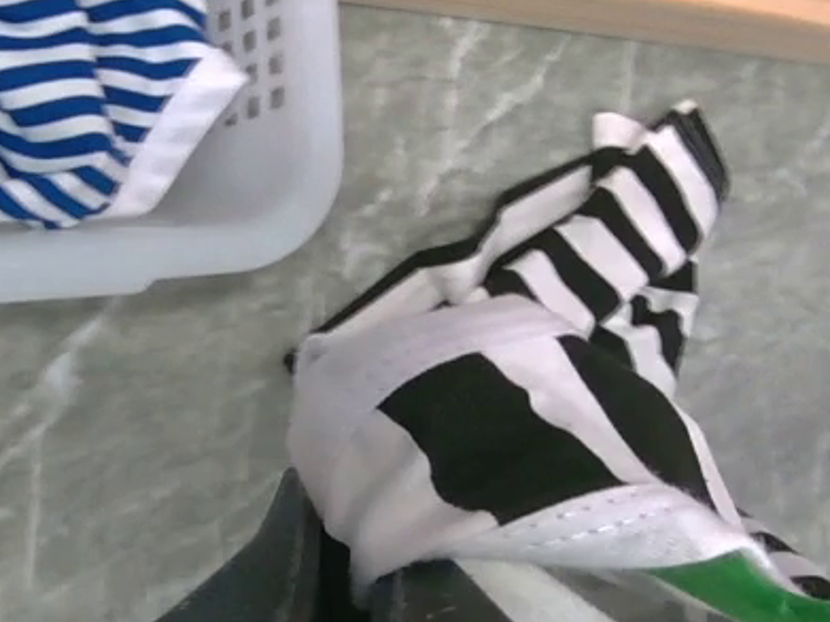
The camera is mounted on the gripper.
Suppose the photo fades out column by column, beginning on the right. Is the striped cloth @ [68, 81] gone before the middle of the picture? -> no
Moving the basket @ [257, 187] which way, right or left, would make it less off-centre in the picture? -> right
